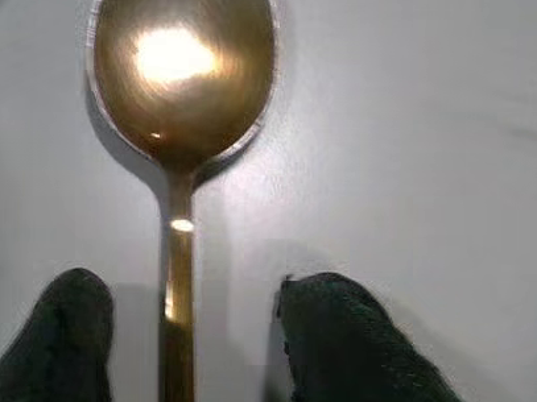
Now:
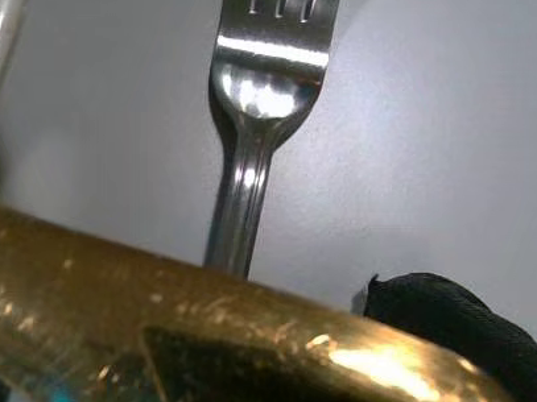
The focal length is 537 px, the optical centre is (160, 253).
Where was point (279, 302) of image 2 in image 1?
moved
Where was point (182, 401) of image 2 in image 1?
moved
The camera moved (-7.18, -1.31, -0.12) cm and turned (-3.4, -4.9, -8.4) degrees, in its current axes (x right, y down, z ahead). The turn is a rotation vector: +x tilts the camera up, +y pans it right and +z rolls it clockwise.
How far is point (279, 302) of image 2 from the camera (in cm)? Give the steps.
Same point in image 1: it moved, so can't triangulate
Depth ≈ 5.9 cm
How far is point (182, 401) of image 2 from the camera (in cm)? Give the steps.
Same point in image 1: it moved, so can't triangulate
Depth ≈ 5.8 cm
